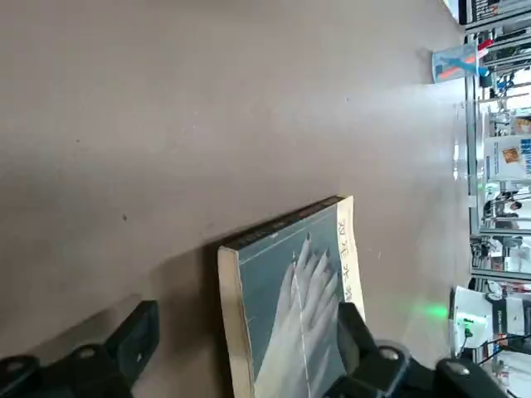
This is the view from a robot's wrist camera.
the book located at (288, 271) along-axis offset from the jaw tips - 6.0 centimetres.
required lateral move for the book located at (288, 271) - Right.
